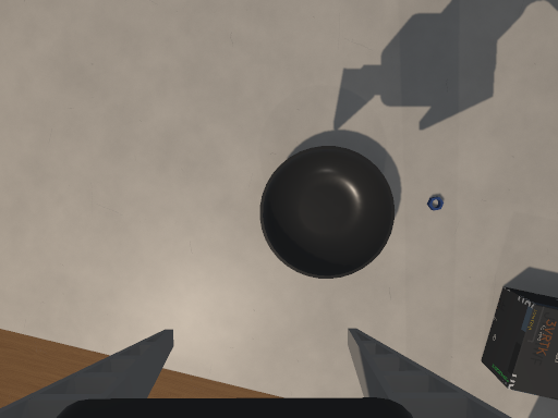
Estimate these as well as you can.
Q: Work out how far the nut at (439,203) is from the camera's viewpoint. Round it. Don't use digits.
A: thirty-five centimetres
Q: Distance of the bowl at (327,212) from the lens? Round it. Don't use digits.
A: thirty-five centimetres
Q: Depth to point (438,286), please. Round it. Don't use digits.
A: thirty-six centimetres
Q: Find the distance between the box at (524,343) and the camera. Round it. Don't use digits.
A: thirty-one centimetres
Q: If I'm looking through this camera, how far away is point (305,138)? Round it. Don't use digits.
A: thirty-five centimetres
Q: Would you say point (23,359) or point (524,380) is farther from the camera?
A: point (23,359)
